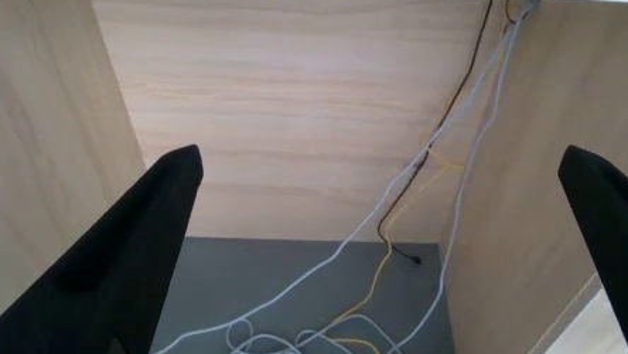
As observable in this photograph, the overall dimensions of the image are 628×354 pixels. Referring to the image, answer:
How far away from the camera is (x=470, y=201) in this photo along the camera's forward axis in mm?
1033

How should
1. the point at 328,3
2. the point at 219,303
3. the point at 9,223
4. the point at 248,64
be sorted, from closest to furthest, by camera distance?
the point at 9,223 < the point at 328,3 < the point at 248,64 < the point at 219,303

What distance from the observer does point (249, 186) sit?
1.17 meters

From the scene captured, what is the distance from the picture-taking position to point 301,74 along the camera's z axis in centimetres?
93.6

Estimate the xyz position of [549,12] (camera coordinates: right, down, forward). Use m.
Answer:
(0.368, -0.256, 0.714)

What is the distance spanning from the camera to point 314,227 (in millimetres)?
1274

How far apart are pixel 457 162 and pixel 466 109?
15.3 cm

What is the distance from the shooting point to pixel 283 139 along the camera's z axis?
3.472 feet

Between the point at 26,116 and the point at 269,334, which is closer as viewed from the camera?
the point at 26,116

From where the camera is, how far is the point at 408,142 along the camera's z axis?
1045mm

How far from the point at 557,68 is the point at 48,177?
78.5 cm

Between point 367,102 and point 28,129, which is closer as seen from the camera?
point 28,129

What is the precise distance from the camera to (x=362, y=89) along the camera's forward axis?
0.95m

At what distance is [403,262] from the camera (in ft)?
4.12

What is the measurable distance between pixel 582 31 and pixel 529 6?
0.17m

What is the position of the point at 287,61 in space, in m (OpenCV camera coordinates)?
(-0.044, -0.218, 0.919)

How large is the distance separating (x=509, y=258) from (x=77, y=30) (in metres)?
0.83

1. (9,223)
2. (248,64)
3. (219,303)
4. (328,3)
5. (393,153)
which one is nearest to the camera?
(9,223)

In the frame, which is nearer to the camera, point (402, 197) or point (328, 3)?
point (328, 3)

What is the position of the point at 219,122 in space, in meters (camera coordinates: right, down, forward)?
(-0.193, -0.114, 1.034)

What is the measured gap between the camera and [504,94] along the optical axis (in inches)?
34.13

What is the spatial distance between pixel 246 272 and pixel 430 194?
0.51 m

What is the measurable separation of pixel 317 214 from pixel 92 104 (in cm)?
58.1
